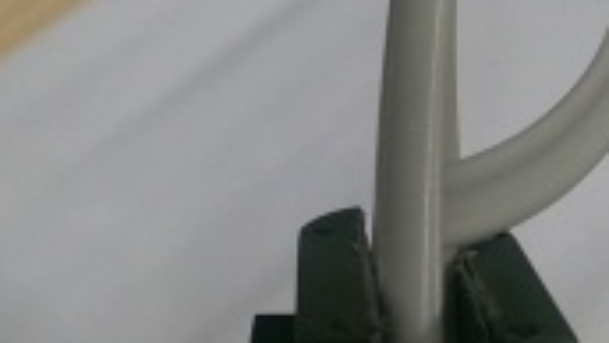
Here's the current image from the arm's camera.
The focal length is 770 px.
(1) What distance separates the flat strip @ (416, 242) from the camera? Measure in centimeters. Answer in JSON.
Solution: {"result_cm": 9}
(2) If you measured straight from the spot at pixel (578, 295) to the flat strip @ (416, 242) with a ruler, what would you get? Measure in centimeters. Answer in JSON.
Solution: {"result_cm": 24}
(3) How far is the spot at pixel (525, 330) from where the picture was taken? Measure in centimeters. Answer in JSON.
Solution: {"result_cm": 8}
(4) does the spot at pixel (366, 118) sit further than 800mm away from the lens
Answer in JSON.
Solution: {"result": false}
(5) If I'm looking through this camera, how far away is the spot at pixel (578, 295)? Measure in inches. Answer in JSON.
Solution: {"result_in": 12}
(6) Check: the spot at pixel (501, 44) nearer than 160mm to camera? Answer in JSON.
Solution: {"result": false}
